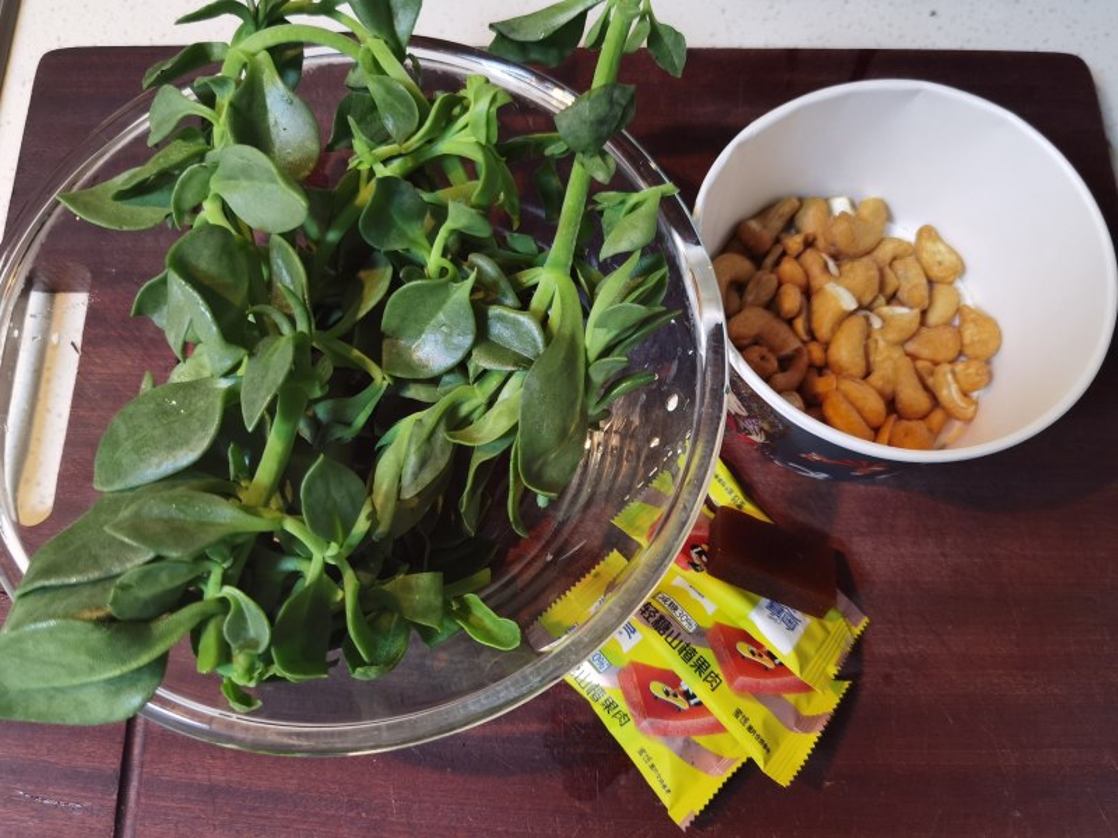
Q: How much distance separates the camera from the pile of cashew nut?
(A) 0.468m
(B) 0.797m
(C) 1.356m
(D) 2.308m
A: A
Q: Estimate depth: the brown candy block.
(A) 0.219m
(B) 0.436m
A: B
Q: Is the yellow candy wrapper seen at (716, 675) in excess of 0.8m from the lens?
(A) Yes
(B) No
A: B
